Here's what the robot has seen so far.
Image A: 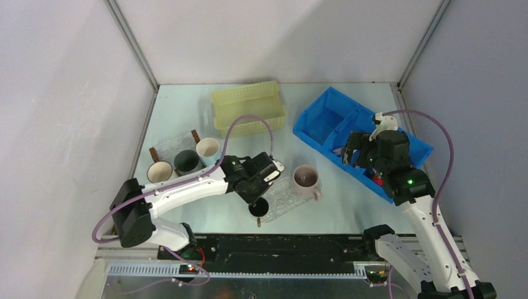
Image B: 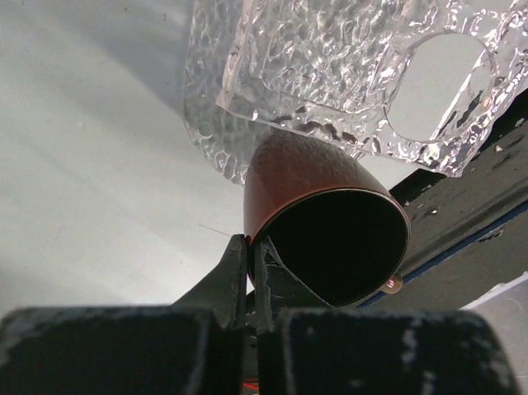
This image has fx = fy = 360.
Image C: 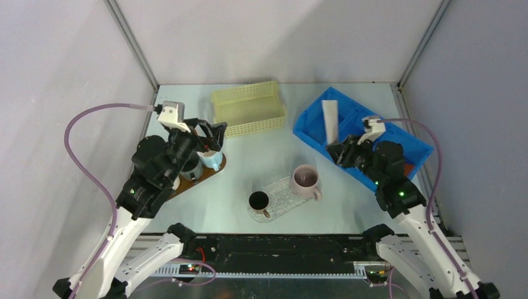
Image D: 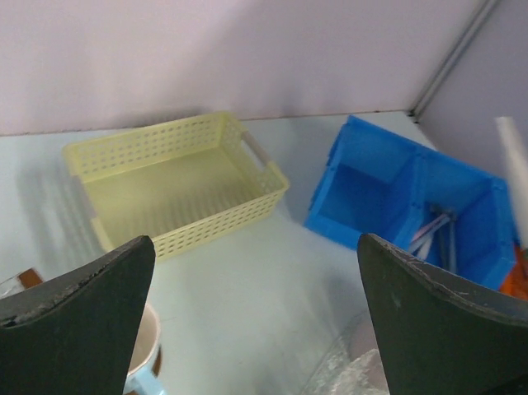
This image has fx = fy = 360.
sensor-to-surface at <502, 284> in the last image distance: 24.1 in
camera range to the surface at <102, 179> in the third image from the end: 9.1 in
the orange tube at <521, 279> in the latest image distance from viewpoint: 25.1 in
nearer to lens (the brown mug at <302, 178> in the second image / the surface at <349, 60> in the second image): the brown mug at <302, 178> in the second image
